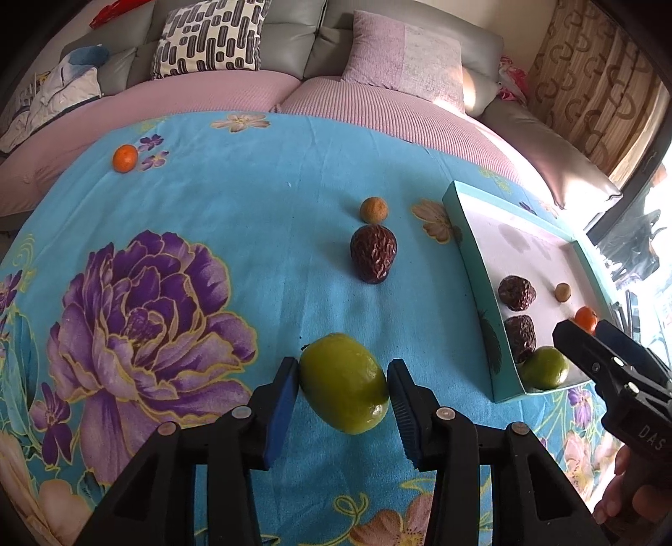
The distance from the camera to the dark wrinkled date at 373,253 is 6.9 inches.
The distance from the camera to the small tan fruit at 373,209 is 8.5 inches.
The distance from the camera to point 360,110 is 16.1 inches.
The distance from the camera to the flowered blue cloth at 235,235 is 7.3 inches.
The distance from the camera to the green fruit at 343,382 is 4.1 inches.
The distance from the camera to point 235,329 is 5.8 inches.
Of point 480,313 and point 405,217, nearest the camera position is point 480,313.
Looking at point 496,287 and point 231,250, what sits nearer the lens is point 231,250.
